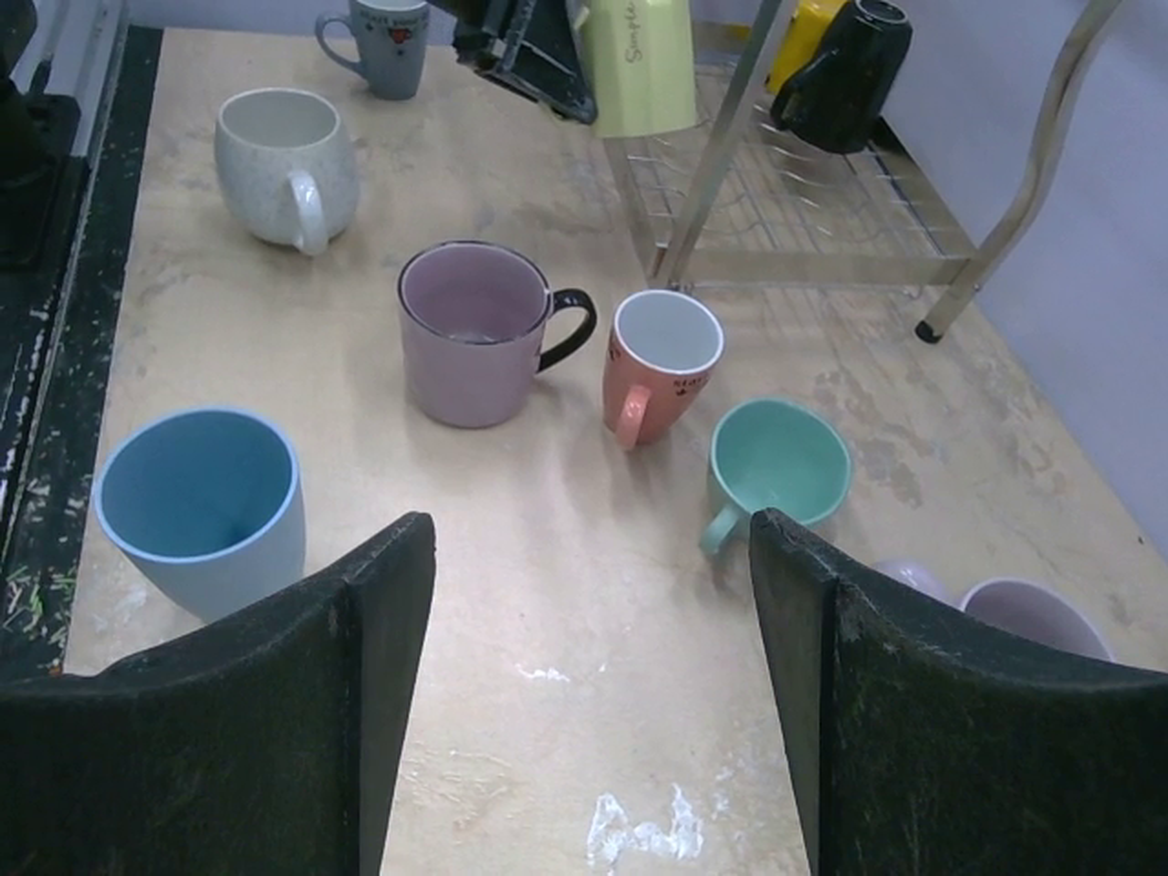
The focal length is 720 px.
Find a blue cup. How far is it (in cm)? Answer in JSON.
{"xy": [196, 497], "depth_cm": 34.5}
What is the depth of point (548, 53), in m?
0.475
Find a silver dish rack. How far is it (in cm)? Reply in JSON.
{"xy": [792, 199], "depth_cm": 70.2}
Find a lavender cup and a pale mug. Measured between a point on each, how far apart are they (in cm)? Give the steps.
Lavender cup: pixel (477, 302), depth ≈ 47.4 cm
Pale mug: pixel (285, 159), depth ≈ 46.5 cm
Difference in the image plane ≈ 15.5 cm
Depth difference = 47.4 - 46.5 = 0.9 cm
Total distance = √(difference in the image plane² + depth difference²) = √(15.5² + 0.9²) = 15.5 cm
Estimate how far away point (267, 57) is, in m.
0.678
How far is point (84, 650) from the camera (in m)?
0.346
